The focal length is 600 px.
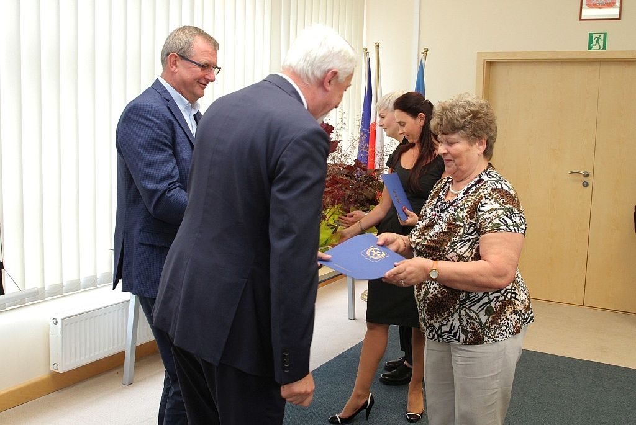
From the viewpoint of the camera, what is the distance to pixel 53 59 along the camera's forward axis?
313 centimetres

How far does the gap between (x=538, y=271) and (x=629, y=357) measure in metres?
1.60

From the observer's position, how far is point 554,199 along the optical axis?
18.1 ft

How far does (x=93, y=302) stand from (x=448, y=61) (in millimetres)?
3969

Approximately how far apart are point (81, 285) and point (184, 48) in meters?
1.74

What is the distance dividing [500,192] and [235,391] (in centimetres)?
92

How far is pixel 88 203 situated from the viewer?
3.42m

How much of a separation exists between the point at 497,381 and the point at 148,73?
2807 millimetres

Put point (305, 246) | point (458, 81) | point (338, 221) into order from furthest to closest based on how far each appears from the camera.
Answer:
point (458, 81), point (338, 221), point (305, 246)

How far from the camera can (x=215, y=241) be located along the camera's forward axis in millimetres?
1382

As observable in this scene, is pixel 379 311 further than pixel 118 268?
Yes

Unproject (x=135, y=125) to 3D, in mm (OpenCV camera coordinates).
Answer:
(-633, -301, 2092)

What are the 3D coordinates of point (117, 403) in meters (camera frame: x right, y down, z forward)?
(-1.04, 0.99, 3.12)

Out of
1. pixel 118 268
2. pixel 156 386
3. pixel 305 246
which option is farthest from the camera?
pixel 156 386

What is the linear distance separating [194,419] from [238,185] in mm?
715

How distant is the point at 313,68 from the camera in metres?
1.47

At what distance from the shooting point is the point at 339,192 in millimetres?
2711

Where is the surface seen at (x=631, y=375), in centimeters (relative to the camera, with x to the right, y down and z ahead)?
(194, 100, 373)

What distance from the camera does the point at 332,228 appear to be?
2689mm

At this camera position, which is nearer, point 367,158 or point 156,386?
point 156,386

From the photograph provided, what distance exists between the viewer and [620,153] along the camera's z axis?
526 centimetres

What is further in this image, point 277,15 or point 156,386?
point 277,15

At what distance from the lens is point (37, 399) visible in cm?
316
